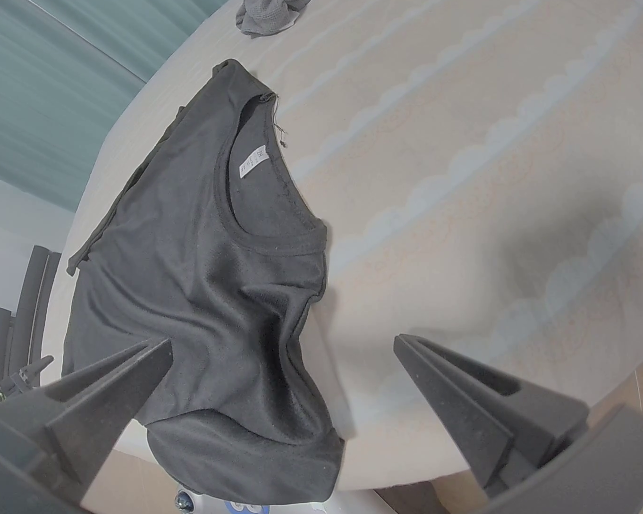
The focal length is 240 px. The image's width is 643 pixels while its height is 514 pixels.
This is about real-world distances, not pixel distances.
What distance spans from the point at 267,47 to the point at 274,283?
333 mm

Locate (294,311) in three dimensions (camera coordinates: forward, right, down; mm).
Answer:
(142, -15, 32)

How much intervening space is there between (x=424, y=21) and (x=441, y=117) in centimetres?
12.4

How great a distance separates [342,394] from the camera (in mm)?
120

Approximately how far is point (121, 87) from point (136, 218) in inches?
62.20

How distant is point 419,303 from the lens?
0.380 ft

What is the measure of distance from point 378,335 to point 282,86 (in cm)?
24.3

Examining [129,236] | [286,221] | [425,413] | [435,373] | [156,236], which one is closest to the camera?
[435,373]

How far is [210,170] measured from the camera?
21.8cm

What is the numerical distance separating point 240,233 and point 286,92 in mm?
152

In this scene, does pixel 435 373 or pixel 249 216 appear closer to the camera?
pixel 435 373

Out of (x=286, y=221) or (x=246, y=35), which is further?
(x=246, y=35)

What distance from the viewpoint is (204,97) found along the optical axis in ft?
0.842

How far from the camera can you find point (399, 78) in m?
0.151

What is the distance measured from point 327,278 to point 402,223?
51 millimetres

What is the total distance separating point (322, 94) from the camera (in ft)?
0.603

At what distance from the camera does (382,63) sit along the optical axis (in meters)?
0.162

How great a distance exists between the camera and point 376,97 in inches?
6.20

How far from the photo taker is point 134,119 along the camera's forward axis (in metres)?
0.602

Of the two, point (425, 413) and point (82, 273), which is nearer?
point (425, 413)

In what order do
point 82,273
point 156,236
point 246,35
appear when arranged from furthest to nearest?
point 82,273
point 246,35
point 156,236

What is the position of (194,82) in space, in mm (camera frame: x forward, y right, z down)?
(373, -250, -353)

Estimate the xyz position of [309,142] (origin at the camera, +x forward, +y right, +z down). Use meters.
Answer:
(0.175, -0.007, -0.087)
